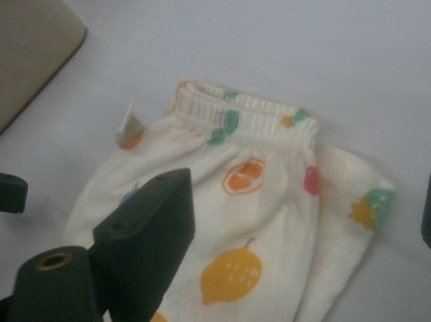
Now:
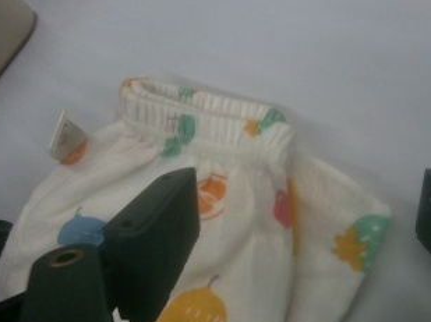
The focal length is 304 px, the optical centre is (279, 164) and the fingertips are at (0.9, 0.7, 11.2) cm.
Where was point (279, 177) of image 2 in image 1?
[310, 157]
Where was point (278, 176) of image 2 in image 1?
[309, 156]
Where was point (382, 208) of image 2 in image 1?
[388, 183]
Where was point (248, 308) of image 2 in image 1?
[280, 262]
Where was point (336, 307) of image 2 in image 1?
[351, 259]
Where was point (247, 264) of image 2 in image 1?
[279, 228]
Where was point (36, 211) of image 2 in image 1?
[100, 184]
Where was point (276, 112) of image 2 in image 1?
[304, 111]
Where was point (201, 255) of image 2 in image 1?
[241, 221]
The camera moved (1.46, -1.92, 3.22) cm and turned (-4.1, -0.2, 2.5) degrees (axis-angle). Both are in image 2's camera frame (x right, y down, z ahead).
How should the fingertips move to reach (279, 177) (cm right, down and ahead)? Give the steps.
Match in image 1: (310, 157)
Lens distortion: small
Corrected for the turn = (310, 157) rotated by (4.1, 0.2, -2.5) degrees = (310, 134)
Shift in y = 134 − 177 = -43 px
Pixels from centre = 134 − 164 = -30 px
Depth = (focal length × move down − pixels from centre × move ahead) ÷ shift = (304 × (-1.92) − (-30) × 3.22) ÷ (-43) = (-583.68 − (-96.6)) ÷ (-43) = -487.08 ÷ (-43) = 11.3 cm
Right of the camera = (x − centre x) × depth ÷ focal length = (279 − 279) × 11.3 ÷ 304 = 0.0 cm
Down from the camera = (y − centre y) × depth ÷ focal length = (177 − 164) × 11.3 ÷ 304 = 0.5 cm
Offset = (right, down, depth) − fingertips = (0.0, 0.5, 11.3) − (0.9, 0.7, 11.2) = (-0.9, -0.2, 0.1) cm
Between the fingers? yes
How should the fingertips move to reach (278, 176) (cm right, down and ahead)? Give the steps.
Match in image 1: (309, 156)
Lens distortion: small
Corrected for the turn = (309, 156) rotated by (4.1, 0.2, -2.5) degrees = (309, 133)
Shift in y = 133 − 176 = -43 px
Pixels from centre = 133 − 164 = -31 px
Depth = (focal length × move down − pixels from centre × move ahead) ÷ shift = (304 × (-1.92) − (-31) × 3.22) ÷ (-43) = (-583.68 − (-99.82)) ÷ (-43) = -483.86 ÷ (-43) = 11.3 cm
Right of the camera = (x − centre x) × depth ÷ focal length = (278 − 279) × 11.3 ÷ 304 = 0.0 cm
Down from the camera = (y − centre y) × depth ÷ focal length = (176 − 164) × 11.3 ÷ 304 = 0.4 cm
Offset = (right, down, depth) − fingertips = (0.0, 0.4, 11.3) − (0.9, 0.7, 11.2) = (-0.9, -0.3, 0.1) cm
Between the fingers? yes
